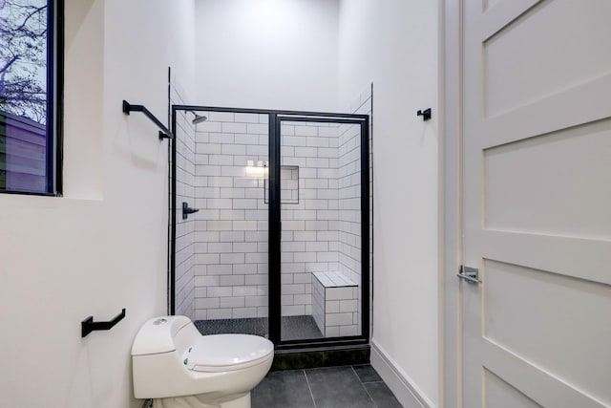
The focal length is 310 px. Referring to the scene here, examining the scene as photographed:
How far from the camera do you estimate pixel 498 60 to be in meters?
1.07

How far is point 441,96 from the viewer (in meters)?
1.38

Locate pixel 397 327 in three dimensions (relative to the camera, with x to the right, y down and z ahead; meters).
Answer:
(0.60, 0.80, 2.03)

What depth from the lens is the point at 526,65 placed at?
963 millimetres

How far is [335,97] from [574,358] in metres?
3.18

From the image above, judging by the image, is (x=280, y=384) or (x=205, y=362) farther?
(x=280, y=384)

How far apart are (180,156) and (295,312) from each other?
1.60 metres

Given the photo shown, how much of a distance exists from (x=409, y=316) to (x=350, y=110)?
6.54 ft

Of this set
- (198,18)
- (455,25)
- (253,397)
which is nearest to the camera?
(455,25)

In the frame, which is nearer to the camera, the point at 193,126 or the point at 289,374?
the point at 289,374

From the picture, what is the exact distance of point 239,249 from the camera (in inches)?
106

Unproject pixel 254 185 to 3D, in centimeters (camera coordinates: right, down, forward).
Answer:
(-43, -15, 264)

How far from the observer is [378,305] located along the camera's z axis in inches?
93.0

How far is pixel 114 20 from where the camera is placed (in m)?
1.28

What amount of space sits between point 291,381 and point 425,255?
51.5 inches

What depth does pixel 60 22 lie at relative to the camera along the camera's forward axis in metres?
1.09

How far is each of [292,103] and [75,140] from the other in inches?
102

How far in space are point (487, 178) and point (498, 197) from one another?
0.29 ft

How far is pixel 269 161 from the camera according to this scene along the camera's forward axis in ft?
8.26

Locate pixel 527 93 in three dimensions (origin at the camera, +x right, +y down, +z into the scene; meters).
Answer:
(0.68, -0.34, 0.96)

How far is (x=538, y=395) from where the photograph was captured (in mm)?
912

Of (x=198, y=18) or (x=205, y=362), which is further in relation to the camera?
(x=198, y=18)

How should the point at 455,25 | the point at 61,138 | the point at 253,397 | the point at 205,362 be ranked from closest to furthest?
the point at 61,138, the point at 455,25, the point at 205,362, the point at 253,397
